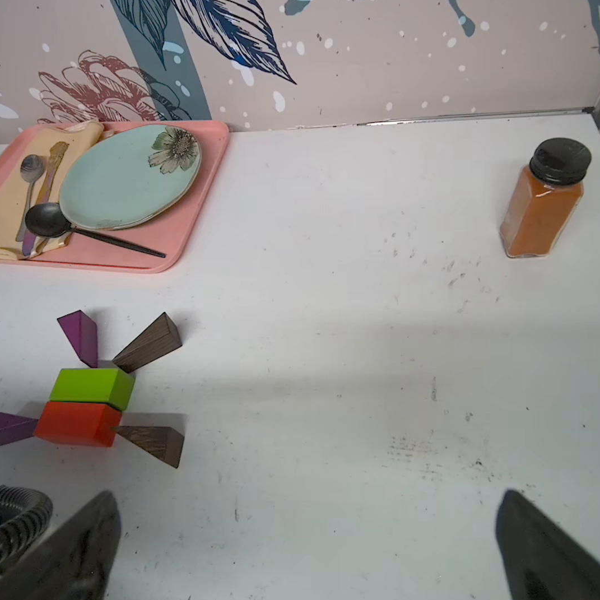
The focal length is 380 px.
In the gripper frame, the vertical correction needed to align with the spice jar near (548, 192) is 1.7 centimetres up.
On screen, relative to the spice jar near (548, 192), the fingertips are lower.
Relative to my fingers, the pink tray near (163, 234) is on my left.
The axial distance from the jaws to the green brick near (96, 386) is 21.1 centimetres.
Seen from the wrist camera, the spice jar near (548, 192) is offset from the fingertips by 20.2 centimetres to the right.
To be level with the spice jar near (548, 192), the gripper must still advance 26.4 centimetres.
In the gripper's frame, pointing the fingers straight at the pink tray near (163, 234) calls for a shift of 18.7 centimetres to the left and 6.0 centimetres down.
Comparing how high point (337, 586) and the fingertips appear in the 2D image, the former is lower.
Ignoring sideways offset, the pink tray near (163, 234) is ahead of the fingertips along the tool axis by 39.3 centimetres.
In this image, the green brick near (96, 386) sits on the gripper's left.
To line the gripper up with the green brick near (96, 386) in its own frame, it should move 19.8 centimetres to the left and 13.7 centimetres down.
